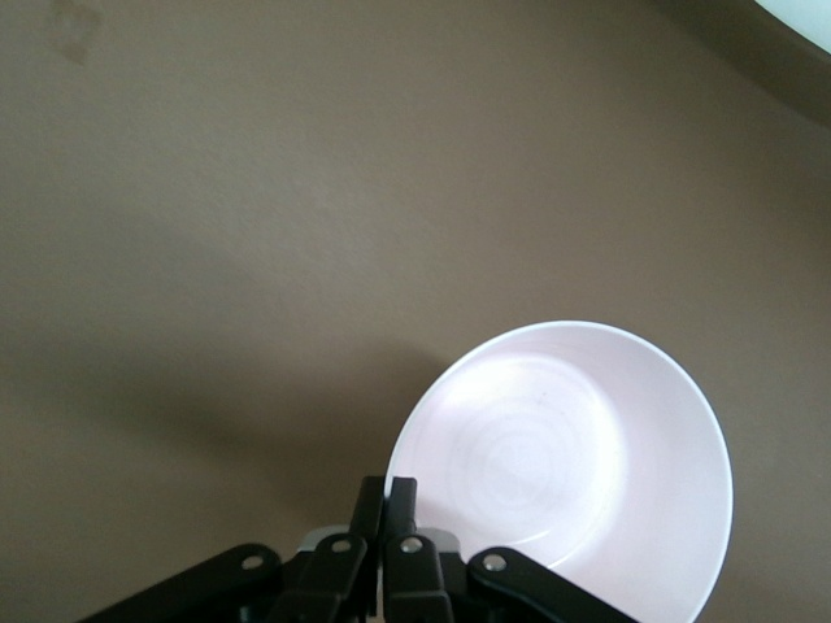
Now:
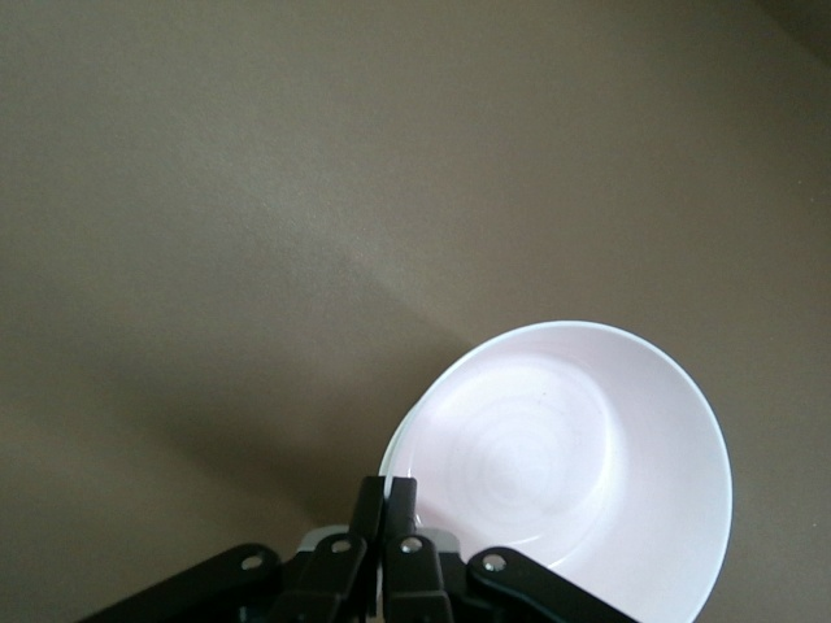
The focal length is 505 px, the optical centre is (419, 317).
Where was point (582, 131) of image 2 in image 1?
[619, 208]
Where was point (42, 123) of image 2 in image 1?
[216, 289]
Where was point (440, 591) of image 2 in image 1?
on the gripper
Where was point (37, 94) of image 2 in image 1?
[208, 266]
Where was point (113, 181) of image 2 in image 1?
[276, 323]
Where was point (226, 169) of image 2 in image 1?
[359, 295]
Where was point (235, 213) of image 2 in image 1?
[371, 329]
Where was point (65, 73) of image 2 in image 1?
[226, 245]
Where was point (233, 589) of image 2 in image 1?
on the gripper
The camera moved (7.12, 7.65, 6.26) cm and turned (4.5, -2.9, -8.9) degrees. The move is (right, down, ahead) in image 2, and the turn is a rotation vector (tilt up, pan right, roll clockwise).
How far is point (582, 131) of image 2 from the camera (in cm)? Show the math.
Match in image 1: (619, 208)
Lens distortion: small
Without the rotation = (619, 208) rotated by (-4.5, 2.9, 8.9) degrees = (658, 281)
Parallax in y = 281 - 131 = 150 px
Pixels from centre = 281 - 317 = -36 px
Depth = (focal length · move down - pixels from centre · move ahead) / parallax = (505 · 7.65 - (-36) · 6.26) / 150 = (3863.25 - (-225.36)) / 150 = 4088.61 / 150 = 27.3 cm
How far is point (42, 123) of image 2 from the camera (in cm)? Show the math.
Match in image 1: (216, 289)
Lens distortion: small
Without the rotation = (216, 289) rotated by (-4.5, 2.9, 8.9) degrees = (249, 300)
Parallax in x = 249 - 42 = 207 px
Pixels from centre = 249 - 419 = -170 px
Depth = (focal length · move right - pixels from centre · move ahead) / parallax = (505 · 7.12 - (-170) · 6.26) / 207 = (3595.6 - (-1064.2)) / 207 = 4659.8 / 207 = 22.5 cm
